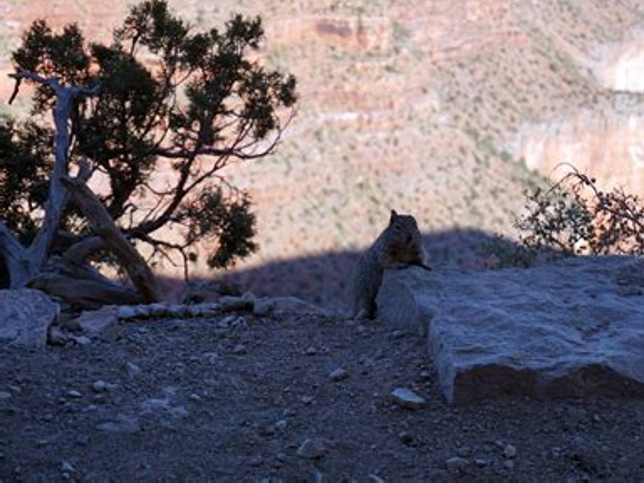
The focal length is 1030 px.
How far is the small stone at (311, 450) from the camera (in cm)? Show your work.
Opposite edges: (297, 450), (326, 450)
Physical size ~ 12.8 cm
Size in pixels = 326 - 297 = 29 px
Distance from the camera = focal length * physical size / size in pixels = 1030 * 12.8 / 29 = 454.6 cm
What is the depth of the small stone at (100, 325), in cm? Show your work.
Opposite edges: (75, 320), (119, 320)
Physical size ~ 27.0 cm
Size in pixels = 119 - 75 = 44 px
Distance from the camera = focal length * physical size / size in pixels = 1030 * 27.0 / 44 = 632.0 cm
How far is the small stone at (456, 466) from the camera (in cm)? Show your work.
Opposite edges: (445, 464), (470, 466)
Physical size ~ 10.8 cm
Size in pixels = sqrt((470 - 445)**2 + (466 - 464)**2) = 25 px
Distance from the camera = focal length * physical size / size in pixels = 1030 * 10.8 / 25 = 445.0 cm
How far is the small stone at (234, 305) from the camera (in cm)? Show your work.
Opposite edges: (218, 303), (254, 303)
Physical size ~ 24.5 cm
Size in pixels = 254 - 218 = 36 px
Distance from the camera = focal length * physical size / size in pixels = 1030 * 24.5 / 36 = 701.0 cm
